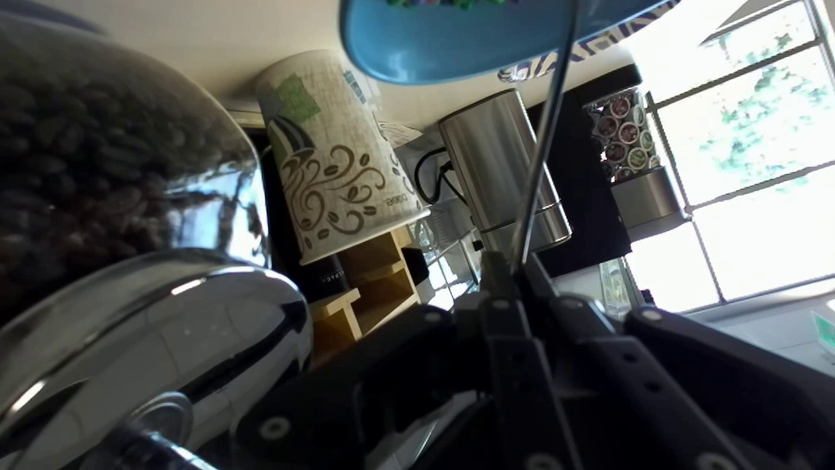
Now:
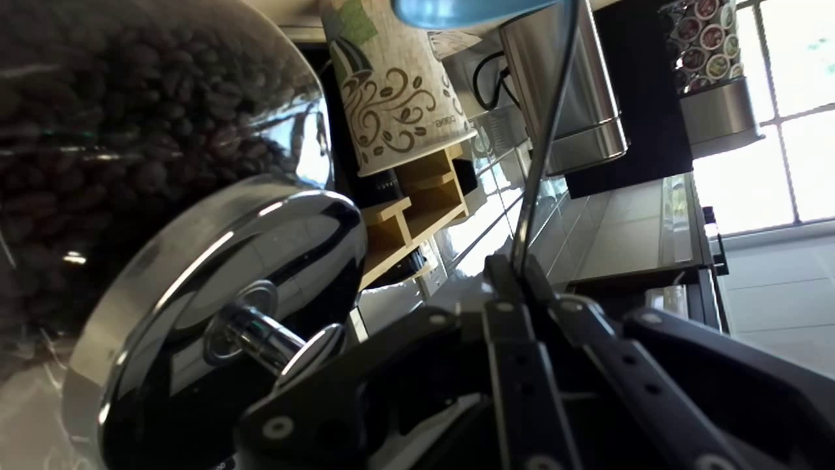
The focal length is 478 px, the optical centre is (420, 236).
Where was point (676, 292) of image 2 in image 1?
hidden
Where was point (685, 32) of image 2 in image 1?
[604, 129]
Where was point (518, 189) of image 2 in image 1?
[465, 282]
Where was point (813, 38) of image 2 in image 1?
[703, 140]
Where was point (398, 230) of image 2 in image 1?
[347, 325]
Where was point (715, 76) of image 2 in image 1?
[636, 167]
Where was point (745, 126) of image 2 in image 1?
[671, 210]
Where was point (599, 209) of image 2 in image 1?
hidden
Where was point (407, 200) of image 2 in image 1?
[355, 291]
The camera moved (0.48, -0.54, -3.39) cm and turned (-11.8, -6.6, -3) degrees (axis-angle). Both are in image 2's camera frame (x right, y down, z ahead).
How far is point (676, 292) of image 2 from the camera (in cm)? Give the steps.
Match in image 1: hidden, so can't triangulate
Depth ≈ 105.7 cm
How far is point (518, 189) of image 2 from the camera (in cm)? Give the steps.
Match in image 1: (465, 282)
Lens distortion: small
Corrected for the turn = (465, 282) rotated by (11.8, 6.6, 3) degrees = (522, 187)
Parallax in x = 522 - 518 = 4 px, too small to triangulate
Depth ≈ 109.4 cm
